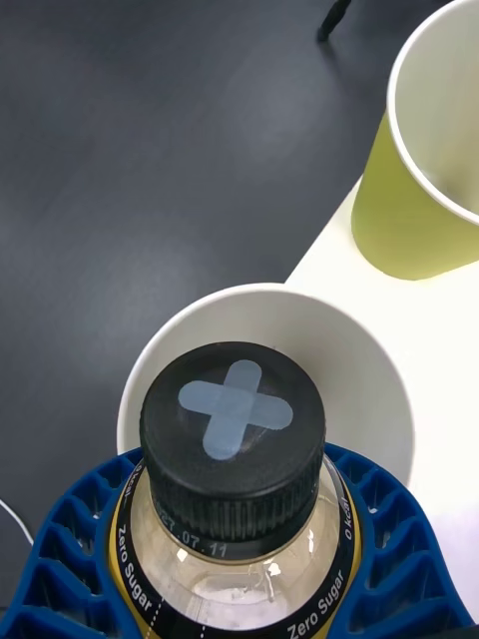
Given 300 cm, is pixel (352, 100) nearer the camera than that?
yes
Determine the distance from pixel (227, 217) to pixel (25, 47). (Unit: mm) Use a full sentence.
The estimated distance from pixel (25, 47) to pixel (227, 217) is 994 mm.
